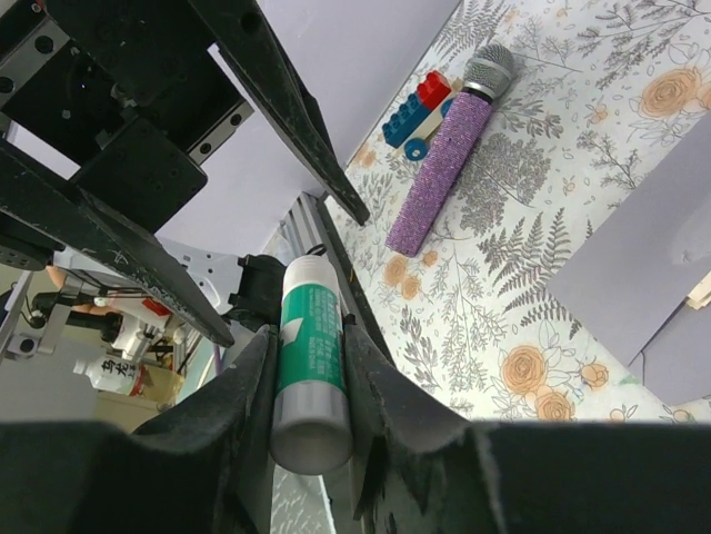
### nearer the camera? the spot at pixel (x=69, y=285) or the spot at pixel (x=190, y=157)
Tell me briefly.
Pretty sure it's the spot at pixel (x=190, y=157).

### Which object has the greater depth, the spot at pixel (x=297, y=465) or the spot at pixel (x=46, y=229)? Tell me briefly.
Farther: the spot at pixel (x=46, y=229)

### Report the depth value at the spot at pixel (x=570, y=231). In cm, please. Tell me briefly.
About 40.8 centimeters.

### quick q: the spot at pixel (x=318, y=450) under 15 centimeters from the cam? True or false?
true

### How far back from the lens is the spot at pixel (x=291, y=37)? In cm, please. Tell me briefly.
That's 71.9 centimeters.

